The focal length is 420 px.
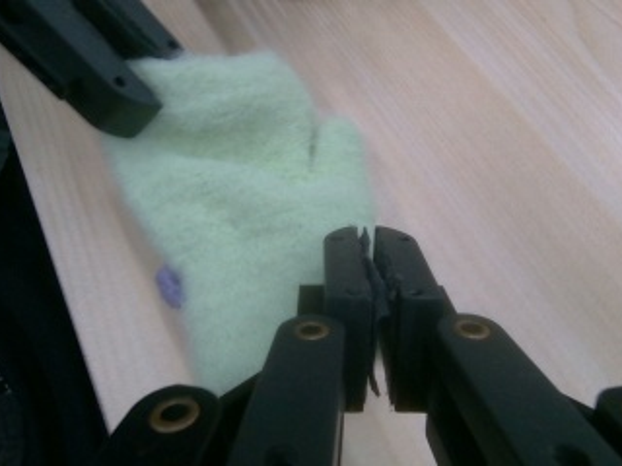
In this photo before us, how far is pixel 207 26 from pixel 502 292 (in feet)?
0.570

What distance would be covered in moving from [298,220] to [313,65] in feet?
0.346

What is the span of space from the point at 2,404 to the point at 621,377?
26.7 cm

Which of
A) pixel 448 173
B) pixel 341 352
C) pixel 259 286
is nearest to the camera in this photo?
pixel 341 352

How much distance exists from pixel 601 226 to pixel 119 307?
17.8 cm

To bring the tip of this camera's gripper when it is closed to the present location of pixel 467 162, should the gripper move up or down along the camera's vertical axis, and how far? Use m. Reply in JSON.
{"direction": "up", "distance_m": 0.035}

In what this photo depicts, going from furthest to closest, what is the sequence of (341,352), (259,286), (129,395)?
(129,395)
(259,286)
(341,352)

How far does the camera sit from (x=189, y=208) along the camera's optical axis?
13.4 cm

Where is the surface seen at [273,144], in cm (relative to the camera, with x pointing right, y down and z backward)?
(-1.2, -2.9, -14.0)

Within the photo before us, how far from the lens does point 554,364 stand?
0.136m

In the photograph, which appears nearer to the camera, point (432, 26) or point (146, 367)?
point (146, 367)

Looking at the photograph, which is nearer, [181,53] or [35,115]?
[181,53]

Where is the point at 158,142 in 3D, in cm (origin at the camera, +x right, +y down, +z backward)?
(-4.6, -2.7, -12.8)

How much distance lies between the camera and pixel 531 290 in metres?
0.146

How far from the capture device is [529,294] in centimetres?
14.5

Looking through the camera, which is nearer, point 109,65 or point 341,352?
point 341,352

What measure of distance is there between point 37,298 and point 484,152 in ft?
0.784

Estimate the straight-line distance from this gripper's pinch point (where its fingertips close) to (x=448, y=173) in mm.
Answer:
73

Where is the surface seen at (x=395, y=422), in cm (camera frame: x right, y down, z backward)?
(2.7, 6.0, -13.2)

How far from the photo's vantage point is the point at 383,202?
16.1cm

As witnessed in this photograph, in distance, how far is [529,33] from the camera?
192 mm

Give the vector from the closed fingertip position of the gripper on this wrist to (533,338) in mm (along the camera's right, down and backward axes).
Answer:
(62, 29, -27)

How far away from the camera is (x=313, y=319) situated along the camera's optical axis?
0.070 m

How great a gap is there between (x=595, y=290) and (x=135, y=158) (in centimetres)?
16.2

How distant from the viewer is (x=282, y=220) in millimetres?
111

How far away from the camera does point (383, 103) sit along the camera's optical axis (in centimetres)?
17.9

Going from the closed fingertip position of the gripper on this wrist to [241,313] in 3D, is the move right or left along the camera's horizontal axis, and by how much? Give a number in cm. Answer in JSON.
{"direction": "left", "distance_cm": 2.9}
